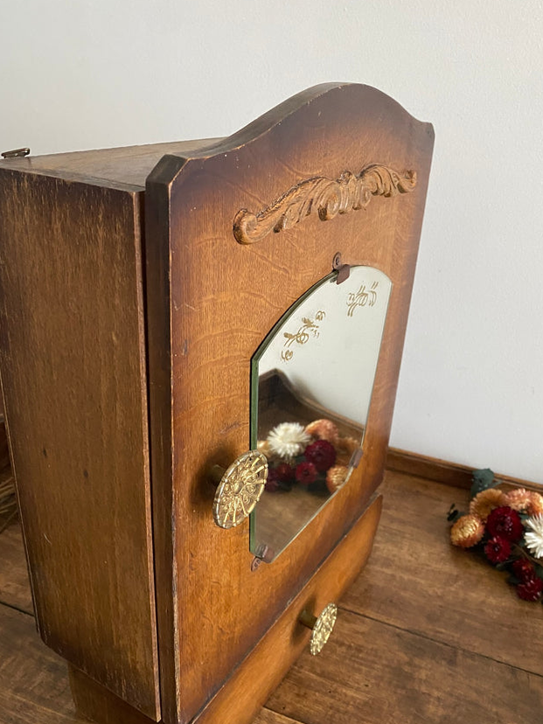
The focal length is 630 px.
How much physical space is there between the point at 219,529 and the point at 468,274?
27.4 inches

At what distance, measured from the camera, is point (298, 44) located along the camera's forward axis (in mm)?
975

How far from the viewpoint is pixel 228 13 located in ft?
3.23

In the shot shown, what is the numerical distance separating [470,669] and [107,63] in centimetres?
109

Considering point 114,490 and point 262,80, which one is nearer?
point 114,490

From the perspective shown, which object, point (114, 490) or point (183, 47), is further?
point (183, 47)

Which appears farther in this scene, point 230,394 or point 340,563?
point 340,563

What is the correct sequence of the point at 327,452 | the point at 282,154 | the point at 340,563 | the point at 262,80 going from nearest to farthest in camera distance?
the point at 282,154 → the point at 327,452 → the point at 340,563 → the point at 262,80

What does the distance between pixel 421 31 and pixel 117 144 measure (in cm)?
55

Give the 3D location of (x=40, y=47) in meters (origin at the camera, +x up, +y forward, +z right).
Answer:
(0.55, 1.10, -0.40)

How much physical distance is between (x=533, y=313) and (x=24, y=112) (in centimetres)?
97

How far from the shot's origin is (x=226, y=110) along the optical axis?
1.05 m

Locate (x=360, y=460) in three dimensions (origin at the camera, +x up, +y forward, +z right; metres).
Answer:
(-0.13, 0.83, 0.12)

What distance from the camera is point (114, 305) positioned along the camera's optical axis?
442mm

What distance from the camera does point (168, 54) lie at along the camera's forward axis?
3.41 ft

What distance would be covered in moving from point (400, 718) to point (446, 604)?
22cm

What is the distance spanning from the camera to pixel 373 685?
768 millimetres

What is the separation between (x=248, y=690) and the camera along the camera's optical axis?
689 millimetres

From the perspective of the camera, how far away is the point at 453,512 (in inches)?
42.4

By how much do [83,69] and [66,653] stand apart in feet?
3.05

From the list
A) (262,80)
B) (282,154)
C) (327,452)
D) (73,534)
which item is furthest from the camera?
(262,80)

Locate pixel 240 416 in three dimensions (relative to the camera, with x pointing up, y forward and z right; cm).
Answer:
(-5, 53, -3)

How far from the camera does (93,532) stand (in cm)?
55
